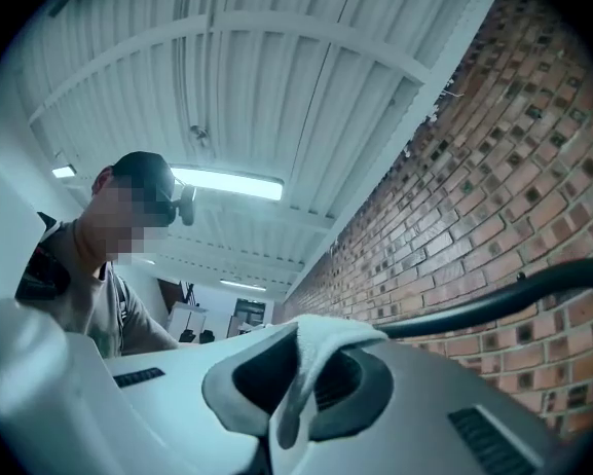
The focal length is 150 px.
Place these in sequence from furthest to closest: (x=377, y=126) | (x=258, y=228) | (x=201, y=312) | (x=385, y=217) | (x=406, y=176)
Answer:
(x=201, y=312), (x=258, y=228), (x=377, y=126), (x=385, y=217), (x=406, y=176)

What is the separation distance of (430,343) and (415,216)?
0.544 meters

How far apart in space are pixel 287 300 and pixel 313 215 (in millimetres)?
2869

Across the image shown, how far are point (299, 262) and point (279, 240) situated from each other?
0.879 m

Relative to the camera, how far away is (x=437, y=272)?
44.9 centimetres

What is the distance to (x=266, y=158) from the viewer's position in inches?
56.73

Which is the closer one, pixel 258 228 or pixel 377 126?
pixel 377 126

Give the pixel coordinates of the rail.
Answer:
(503, 301)

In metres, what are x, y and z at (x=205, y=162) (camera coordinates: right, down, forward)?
(-1.009, -0.832, 1.498)

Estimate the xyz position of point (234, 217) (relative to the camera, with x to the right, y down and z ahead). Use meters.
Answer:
(-0.929, -0.307, 2.249)

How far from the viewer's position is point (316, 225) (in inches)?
75.16

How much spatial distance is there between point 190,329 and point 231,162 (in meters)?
5.247

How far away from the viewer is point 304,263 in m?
3.253

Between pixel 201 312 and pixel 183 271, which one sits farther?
pixel 201 312

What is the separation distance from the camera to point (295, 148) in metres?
1.327

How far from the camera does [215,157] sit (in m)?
1.446

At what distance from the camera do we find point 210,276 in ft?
13.806

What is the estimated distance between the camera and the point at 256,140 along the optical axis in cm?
128.8
